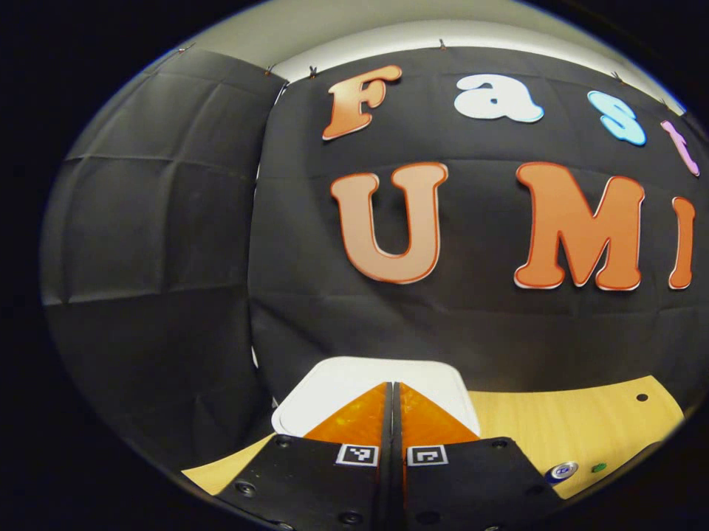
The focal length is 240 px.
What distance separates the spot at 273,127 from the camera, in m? About 0.784 meters.
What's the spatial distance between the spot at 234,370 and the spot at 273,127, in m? About 1.065 meters.
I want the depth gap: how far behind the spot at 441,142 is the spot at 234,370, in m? About 0.150 meters.
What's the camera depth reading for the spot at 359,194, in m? About 0.673 meters.
